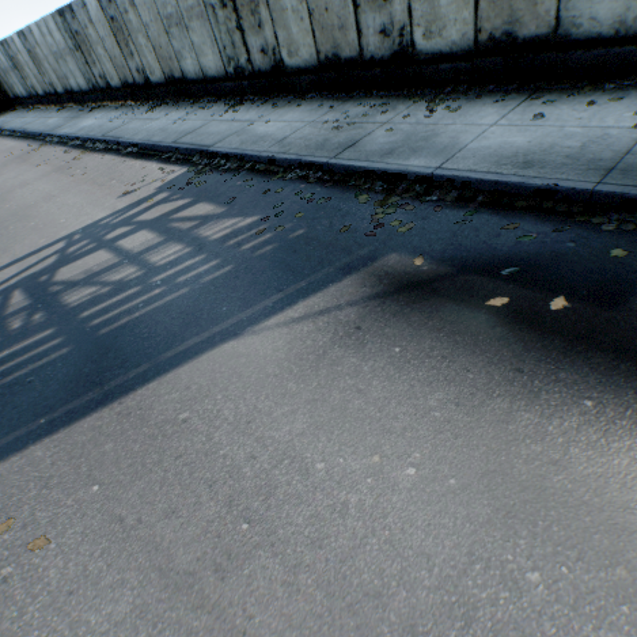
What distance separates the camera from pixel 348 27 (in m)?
8.99

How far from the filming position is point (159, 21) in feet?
42.8

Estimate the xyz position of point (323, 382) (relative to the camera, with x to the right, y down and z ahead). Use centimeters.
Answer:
(4, 57, 375)

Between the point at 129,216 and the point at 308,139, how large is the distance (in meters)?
3.65

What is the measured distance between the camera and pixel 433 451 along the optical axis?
9.91ft

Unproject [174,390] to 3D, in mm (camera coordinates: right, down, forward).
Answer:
(-1412, 713, 4117)

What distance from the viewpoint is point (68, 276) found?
6.77 metres

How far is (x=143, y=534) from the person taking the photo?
3.00 metres

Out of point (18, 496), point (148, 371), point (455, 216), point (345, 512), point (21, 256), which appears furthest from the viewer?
point (21, 256)

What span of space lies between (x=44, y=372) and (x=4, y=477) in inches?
56.7

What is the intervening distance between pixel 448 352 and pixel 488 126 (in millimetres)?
4348

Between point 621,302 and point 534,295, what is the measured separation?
62 cm

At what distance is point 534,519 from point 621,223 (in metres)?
3.28

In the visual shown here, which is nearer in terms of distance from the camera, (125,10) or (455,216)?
(455,216)

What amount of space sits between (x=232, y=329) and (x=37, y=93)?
28.7 m

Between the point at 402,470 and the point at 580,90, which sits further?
the point at 580,90

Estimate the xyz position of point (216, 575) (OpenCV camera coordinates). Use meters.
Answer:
(-0.66, 1.66, 2.67)

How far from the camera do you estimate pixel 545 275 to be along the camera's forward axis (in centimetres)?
416

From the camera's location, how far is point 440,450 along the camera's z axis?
3.02 m

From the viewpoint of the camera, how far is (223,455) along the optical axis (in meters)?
3.39

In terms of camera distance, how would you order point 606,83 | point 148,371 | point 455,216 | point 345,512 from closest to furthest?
point 345,512 < point 148,371 < point 455,216 < point 606,83

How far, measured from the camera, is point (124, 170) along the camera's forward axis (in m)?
10.7

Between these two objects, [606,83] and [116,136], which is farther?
[116,136]
